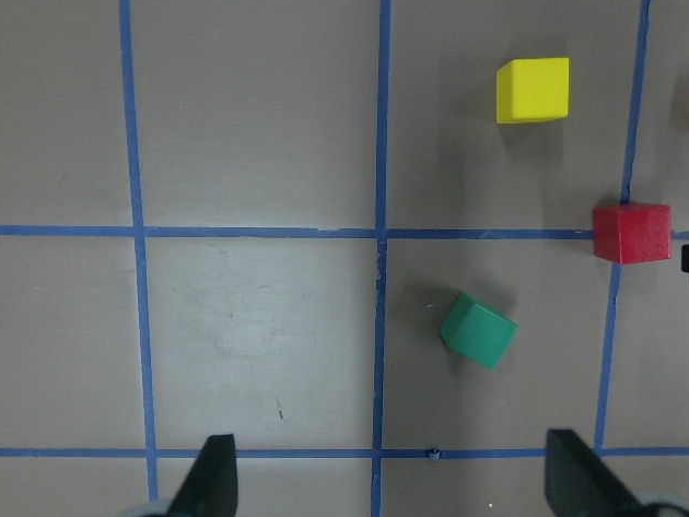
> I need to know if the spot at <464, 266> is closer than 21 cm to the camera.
No.
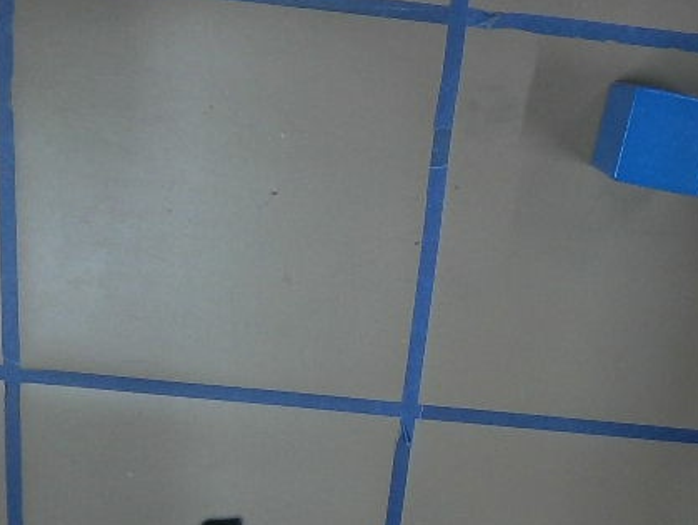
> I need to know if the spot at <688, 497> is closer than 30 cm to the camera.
No.
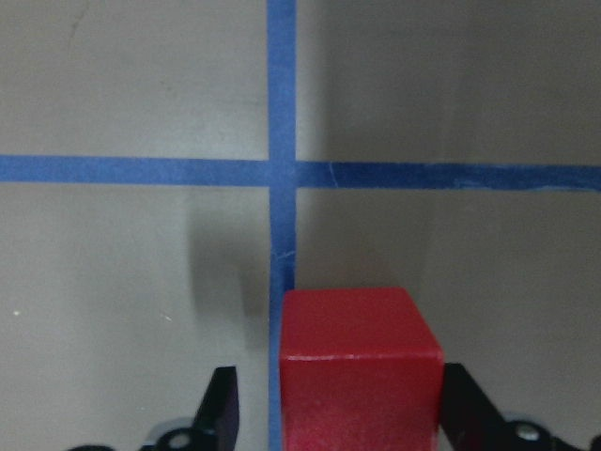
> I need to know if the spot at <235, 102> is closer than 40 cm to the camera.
Yes.
